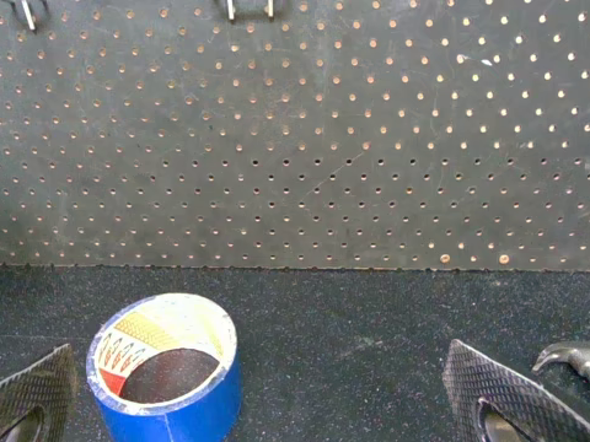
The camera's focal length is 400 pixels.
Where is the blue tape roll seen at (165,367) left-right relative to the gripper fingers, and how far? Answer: left by 7.1 centimetres
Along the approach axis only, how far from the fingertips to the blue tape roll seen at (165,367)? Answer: roughly 13.0 centimetres
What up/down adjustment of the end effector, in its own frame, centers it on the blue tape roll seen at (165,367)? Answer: down by 15.2 centimetres
